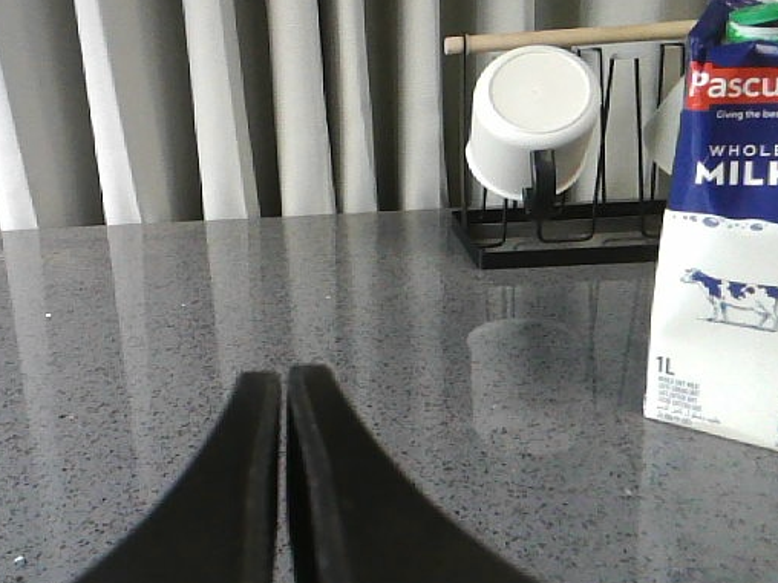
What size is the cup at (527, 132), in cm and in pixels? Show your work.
True size ≈ 11.9 cm
Endpoints: (506, 197), (555, 48)
Size in the image = √((555 − 506)² + (197 − 48)²) = 157 px
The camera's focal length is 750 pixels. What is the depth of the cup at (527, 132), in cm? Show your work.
Depth = focal length × true size ÷ size in the image = 750 × 11.9 ÷ 157 = 56.8 cm
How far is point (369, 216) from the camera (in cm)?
77.8
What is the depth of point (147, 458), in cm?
37.1
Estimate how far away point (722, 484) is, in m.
0.324
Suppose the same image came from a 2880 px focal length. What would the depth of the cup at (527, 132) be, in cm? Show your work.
Depth = focal length × true size ÷ size in the image = 2880 × 11.9 ÷ 157 = 218.3 cm
